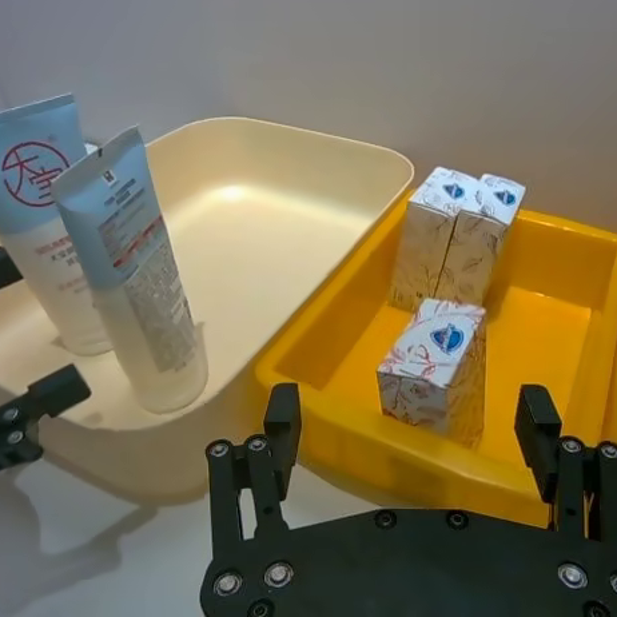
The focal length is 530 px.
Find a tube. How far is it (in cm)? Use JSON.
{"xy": [8, 155], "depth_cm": 29.5}
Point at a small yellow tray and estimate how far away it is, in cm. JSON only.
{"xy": [557, 289], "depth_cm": 43.5}
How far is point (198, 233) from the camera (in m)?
0.511
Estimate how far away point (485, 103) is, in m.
0.422
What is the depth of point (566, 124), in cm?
40.4
